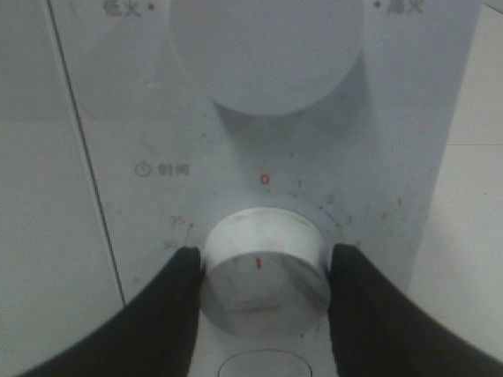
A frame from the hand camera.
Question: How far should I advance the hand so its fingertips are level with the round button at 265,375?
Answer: 2.8 centimeters along the approach axis.

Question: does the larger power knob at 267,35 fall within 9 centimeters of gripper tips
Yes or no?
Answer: Yes

